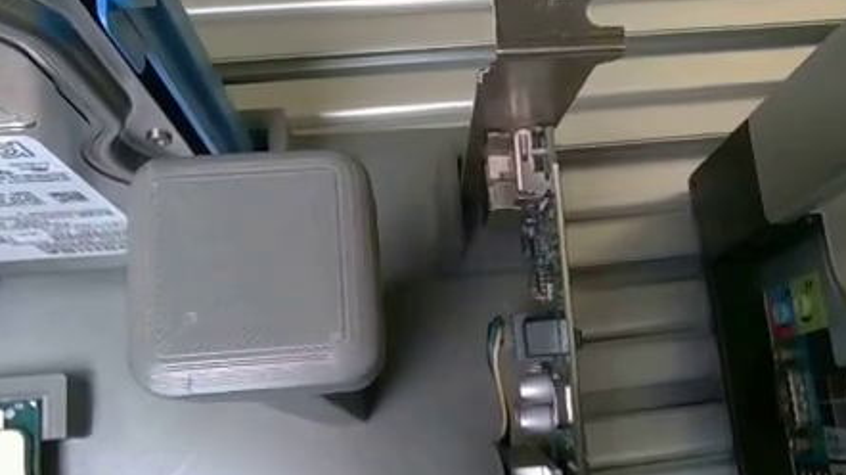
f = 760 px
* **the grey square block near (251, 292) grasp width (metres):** 0.03
